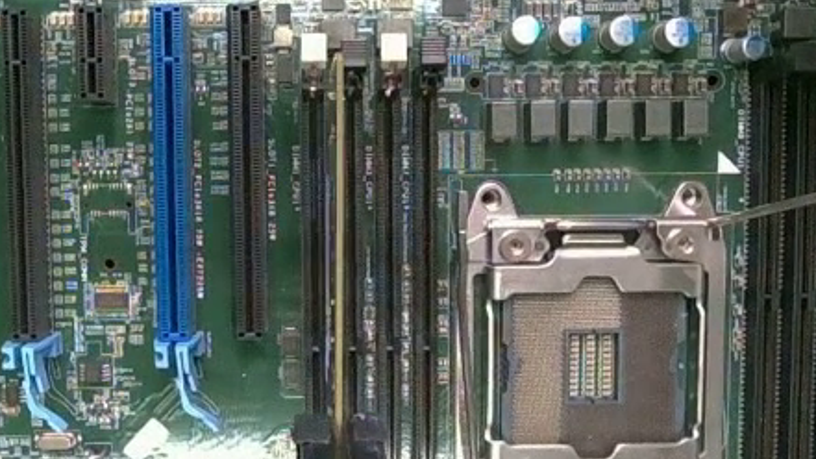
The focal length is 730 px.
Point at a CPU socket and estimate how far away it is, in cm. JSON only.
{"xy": [591, 319], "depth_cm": 20.2}
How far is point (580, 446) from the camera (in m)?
0.203
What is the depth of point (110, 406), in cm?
20.7
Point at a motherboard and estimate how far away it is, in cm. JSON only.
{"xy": [271, 139], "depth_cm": 20.2}
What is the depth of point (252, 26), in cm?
19.3
